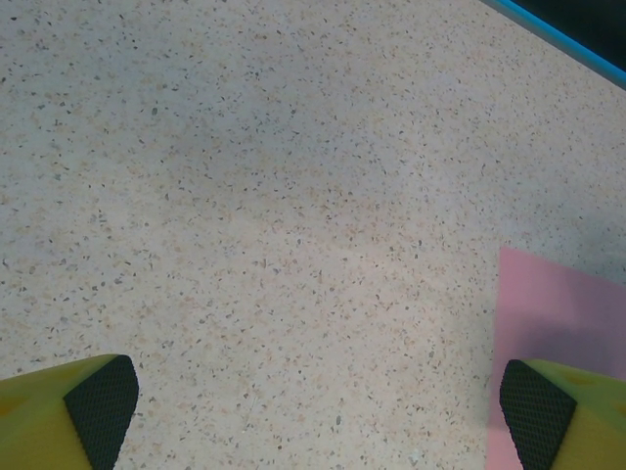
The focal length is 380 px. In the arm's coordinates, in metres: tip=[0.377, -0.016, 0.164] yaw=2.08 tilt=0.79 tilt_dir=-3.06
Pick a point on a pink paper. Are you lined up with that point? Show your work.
Pink paper: pixel (559, 313)
Spot straight below the gripper: (223, 343)
Error right in the image ≈ 0.292 m
Error up in the image ≈ 0.020 m
Image right, in the arm's axes = (cos(yaw), sin(yaw)) = (cos(2.08), sin(2.08)) = (-0.487, 0.873)
Image up, in the arm's axes = (-sin(yaw), cos(yaw)) = (-0.873, -0.487)
Move = error right × image right + error up × image up = 0.292 × (-0.487, 0.873) + 0.020 × (-0.873, -0.487) = (-0.160, 0.245) m
Goal = tip + move = (0.377, -0.016) + (-0.160, 0.245) = (0.217, 0.229) m
Distance to move = √((-0.160)² + 0.245²) = 0.293 m
Lined up (within 0.02 m)? 0.293 ≥ 0.02, so no
